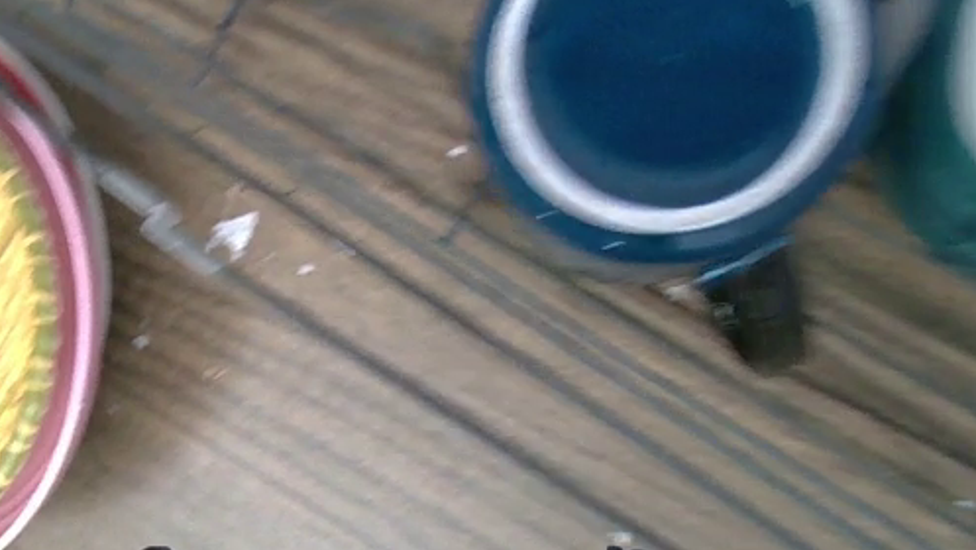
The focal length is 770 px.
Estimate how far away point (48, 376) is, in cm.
25.3
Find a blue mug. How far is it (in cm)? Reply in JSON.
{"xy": [672, 73], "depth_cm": 15.6}
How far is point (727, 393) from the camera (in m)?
0.252
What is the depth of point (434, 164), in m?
0.271
